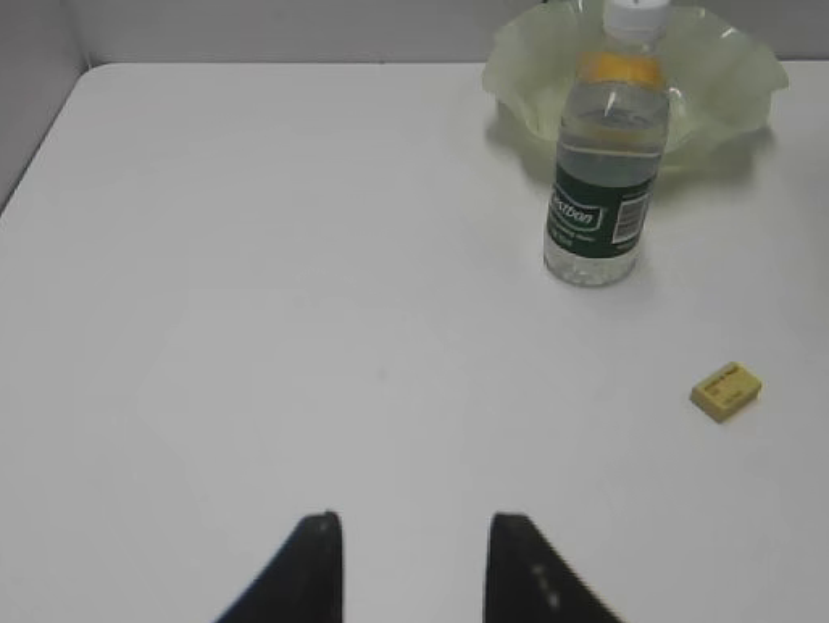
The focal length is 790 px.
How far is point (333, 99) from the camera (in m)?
0.653
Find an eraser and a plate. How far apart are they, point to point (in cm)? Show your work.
Eraser: at (726, 393), depth ≈ 42.9 cm
Plate: at (726, 79), depth ≈ 60.7 cm
Difference in the image plane ≈ 24.1 cm
Depth difference = 60.7 − 42.9 = 17.8 cm
Total distance = √(difference in the image plane² + depth difference²) = √(24.1² + 17.8²) = 30.0 cm
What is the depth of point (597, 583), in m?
0.368
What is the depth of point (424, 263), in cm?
51.7
